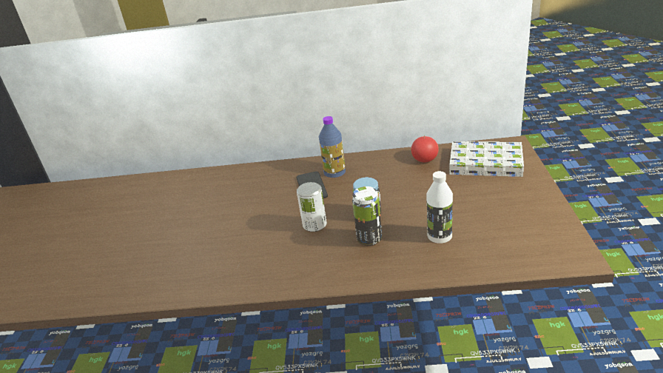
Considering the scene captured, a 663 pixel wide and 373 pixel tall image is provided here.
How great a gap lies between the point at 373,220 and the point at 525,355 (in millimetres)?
953

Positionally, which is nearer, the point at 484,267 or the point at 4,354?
the point at 484,267

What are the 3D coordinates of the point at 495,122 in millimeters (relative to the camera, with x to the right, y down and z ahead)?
(552, -216, 1798)

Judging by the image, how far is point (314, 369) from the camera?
75.99 inches

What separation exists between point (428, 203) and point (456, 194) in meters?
0.244

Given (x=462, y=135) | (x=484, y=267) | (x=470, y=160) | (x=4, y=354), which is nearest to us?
(x=484, y=267)

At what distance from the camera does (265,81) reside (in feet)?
5.650

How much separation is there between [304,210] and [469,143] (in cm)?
60.0

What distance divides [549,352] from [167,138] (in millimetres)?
1527

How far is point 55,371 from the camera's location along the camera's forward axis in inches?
81.13

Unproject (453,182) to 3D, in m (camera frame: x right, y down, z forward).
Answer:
(0.356, -0.012, 1.562)

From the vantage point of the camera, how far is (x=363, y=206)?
1.294 metres

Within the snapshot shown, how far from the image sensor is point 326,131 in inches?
62.57

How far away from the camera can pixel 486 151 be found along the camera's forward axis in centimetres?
161.8

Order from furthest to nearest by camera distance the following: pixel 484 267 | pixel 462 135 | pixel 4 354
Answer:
pixel 4 354 > pixel 462 135 > pixel 484 267

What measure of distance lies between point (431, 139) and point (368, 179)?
31.8 cm

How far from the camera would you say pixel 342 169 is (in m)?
1.659

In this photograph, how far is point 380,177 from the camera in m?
1.631

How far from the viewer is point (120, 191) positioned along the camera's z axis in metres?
1.740

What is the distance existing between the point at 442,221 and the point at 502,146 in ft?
1.526

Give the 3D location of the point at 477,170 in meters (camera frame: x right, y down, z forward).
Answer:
(0.430, -0.047, 1.569)

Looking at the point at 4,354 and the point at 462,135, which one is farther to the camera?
the point at 4,354

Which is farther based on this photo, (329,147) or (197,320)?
(197,320)
